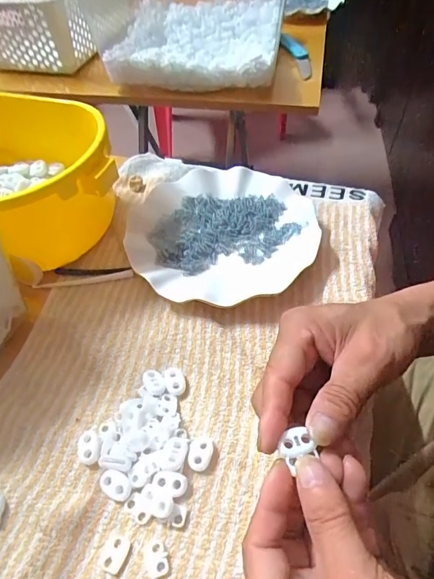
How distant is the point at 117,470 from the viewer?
0.265 metres

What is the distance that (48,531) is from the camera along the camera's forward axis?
0.249 metres

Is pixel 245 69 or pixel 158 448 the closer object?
pixel 158 448

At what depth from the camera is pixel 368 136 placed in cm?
168.9

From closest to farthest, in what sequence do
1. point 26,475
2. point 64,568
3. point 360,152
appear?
point 64,568 → point 26,475 → point 360,152

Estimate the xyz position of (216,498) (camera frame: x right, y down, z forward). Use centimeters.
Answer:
(0.0, 13.5, 26.0)

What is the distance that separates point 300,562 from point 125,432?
0.135 meters

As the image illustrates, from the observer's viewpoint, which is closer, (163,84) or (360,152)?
(163,84)

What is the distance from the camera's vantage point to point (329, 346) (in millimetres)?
247

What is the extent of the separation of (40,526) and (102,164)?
0.271 meters

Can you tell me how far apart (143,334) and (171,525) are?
0.481 ft

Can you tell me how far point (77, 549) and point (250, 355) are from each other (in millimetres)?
173

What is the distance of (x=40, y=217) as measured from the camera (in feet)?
1.085

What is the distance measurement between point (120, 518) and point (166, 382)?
93 millimetres

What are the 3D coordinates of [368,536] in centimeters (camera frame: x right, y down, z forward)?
(8.2, 13.3, 21.7)

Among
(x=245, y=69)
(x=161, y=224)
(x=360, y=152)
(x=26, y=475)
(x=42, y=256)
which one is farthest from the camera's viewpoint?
(x=360, y=152)

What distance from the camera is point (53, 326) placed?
35.2 centimetres

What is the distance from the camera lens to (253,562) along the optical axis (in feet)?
0.650

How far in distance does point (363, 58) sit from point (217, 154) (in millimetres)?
559

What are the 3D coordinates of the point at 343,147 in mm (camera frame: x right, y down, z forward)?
(520, -586, 1652)

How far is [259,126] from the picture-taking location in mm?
1508

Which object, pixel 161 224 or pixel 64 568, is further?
pixel 161 224

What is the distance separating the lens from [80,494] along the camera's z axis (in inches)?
10.42
